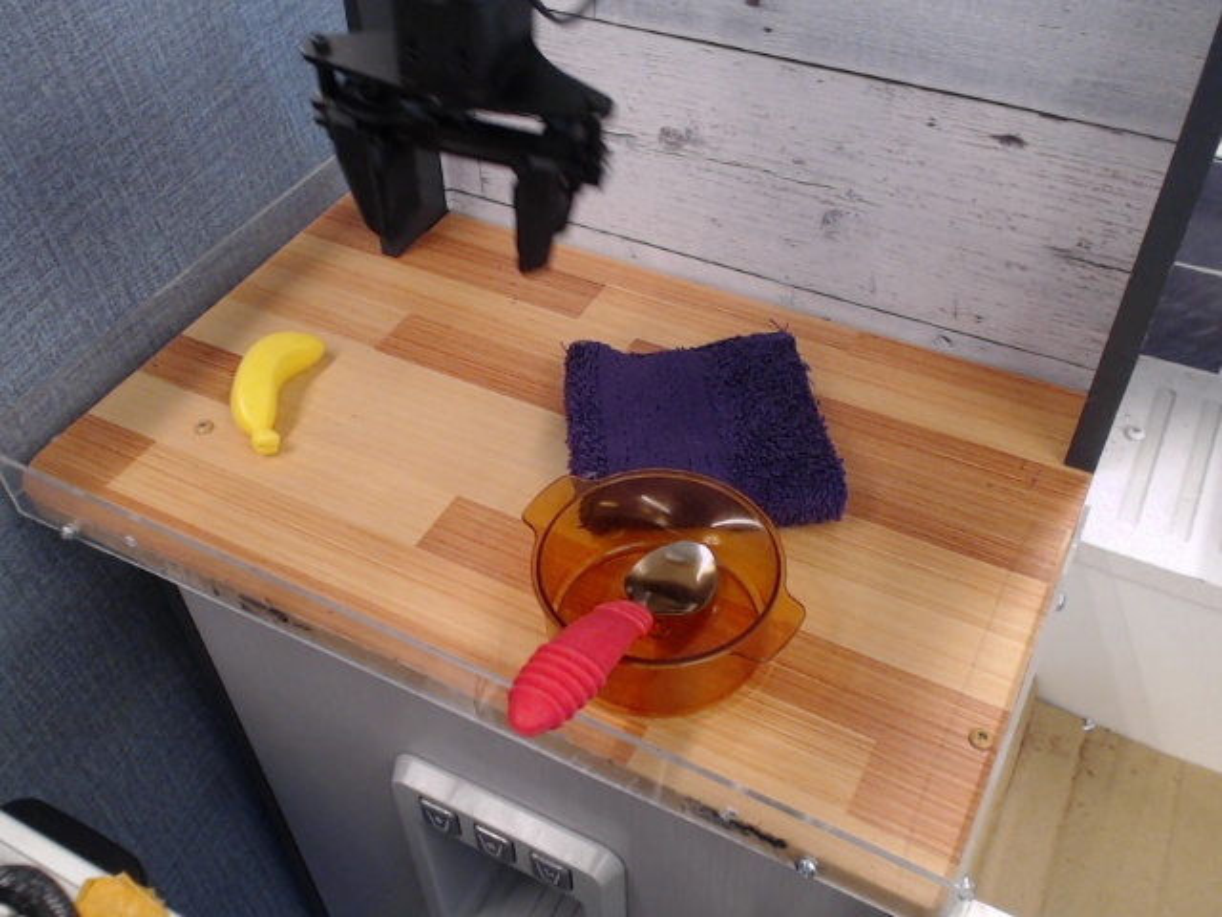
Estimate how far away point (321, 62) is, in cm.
36.8
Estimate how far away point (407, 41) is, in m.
0.346
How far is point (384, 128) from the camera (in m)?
0.384
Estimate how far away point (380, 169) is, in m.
0.393
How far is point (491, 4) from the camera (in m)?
0.340
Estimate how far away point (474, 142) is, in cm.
37.7
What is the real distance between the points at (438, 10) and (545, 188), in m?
0.063
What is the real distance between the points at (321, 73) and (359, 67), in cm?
1.9
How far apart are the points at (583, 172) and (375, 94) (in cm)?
7.5
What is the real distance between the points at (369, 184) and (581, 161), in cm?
7.6
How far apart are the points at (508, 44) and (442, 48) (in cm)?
2.8
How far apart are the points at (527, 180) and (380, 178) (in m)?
0.058
